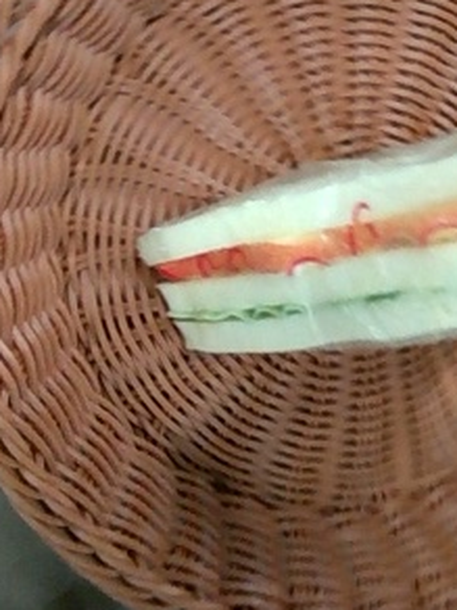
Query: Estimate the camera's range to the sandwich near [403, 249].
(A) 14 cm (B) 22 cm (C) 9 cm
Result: B
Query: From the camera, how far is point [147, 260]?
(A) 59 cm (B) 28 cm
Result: B
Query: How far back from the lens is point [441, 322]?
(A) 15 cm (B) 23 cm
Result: B
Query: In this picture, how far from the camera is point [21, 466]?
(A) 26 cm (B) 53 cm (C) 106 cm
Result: A
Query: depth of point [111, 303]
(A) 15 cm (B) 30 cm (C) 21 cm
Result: B
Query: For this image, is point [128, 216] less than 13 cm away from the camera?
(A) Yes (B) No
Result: B
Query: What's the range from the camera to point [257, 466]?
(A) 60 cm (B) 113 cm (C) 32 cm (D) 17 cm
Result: C
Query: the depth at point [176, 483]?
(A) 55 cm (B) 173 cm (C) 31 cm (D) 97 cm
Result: C
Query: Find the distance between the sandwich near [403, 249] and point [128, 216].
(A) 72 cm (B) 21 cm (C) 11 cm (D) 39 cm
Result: C
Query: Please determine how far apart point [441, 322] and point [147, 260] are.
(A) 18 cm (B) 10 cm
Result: B
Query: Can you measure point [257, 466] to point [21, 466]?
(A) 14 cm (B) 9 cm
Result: B
